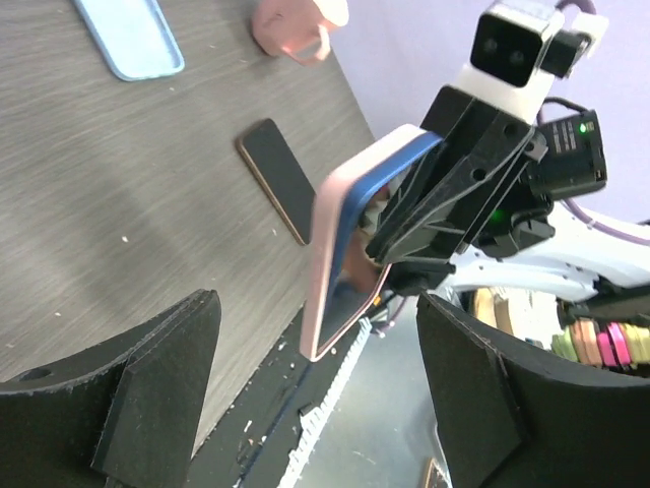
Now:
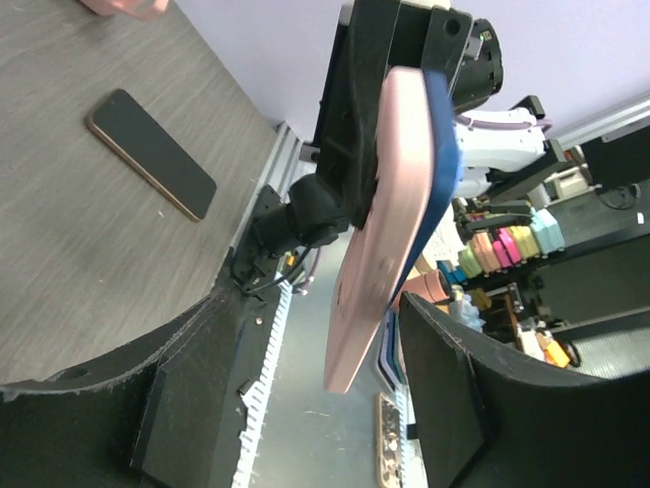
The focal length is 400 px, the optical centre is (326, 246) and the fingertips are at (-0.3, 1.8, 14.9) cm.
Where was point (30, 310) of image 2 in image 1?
[154, 292]
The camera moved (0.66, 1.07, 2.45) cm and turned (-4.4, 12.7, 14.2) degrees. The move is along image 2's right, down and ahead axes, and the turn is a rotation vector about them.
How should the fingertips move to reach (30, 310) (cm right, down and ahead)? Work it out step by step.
In image 1: (154, 292)
Lens distortion: small, but the parallax is too slight for a reliable depth
Depth by eye ≈ 29.9 cm
Right of the camera ≈ -22.4 cm
Down from the camera ≈ 4.9 cm
From the fingertips = (right, down, depth) - fingertips = (-22.4, 4.9, 29.9) - (-0.3, 1.8, 14.9) = (-22.1, 3.1, 15.0) cm
Between the fingers? no
